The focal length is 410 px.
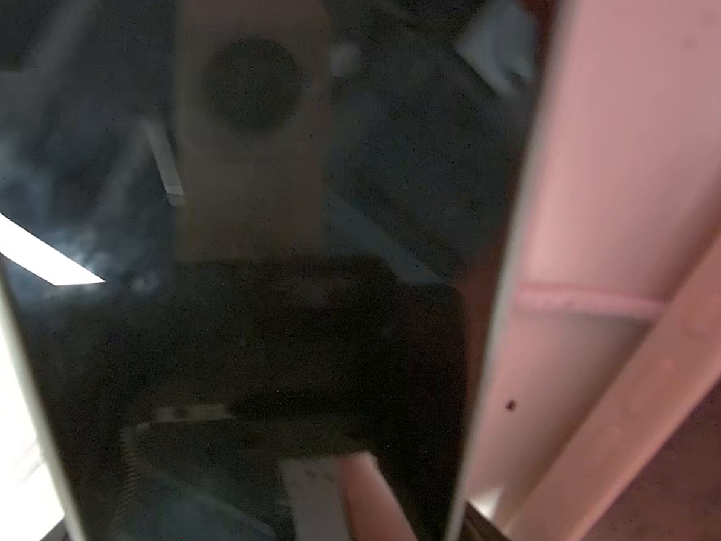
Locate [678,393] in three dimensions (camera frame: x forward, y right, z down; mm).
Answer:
(85, 53, 20)

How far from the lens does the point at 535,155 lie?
0.240 ft

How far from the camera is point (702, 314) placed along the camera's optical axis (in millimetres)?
83

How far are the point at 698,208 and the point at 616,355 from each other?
2.9 centimetres

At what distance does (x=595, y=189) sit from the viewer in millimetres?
79

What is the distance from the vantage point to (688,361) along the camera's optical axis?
84 millimetres

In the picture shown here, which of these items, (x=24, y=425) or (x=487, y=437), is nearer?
(x=24, y=425)

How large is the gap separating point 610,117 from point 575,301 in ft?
0.100

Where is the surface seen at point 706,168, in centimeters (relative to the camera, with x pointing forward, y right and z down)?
(8.3, 5.4, -1.5)

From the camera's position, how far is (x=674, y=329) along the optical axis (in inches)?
3.37

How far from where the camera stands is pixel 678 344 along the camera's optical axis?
0.085 metres

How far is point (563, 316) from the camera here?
0.089 metres

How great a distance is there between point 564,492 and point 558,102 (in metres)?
0.074

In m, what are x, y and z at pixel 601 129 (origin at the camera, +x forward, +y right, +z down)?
(0.075, 0.036, -0.020)

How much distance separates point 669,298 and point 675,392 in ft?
0.055

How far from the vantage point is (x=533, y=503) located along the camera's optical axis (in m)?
0.102

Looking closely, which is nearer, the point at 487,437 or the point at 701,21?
the point at 701,21

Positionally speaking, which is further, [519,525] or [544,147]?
[519,525]

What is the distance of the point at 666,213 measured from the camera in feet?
0.277

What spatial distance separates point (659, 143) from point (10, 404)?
0.123m
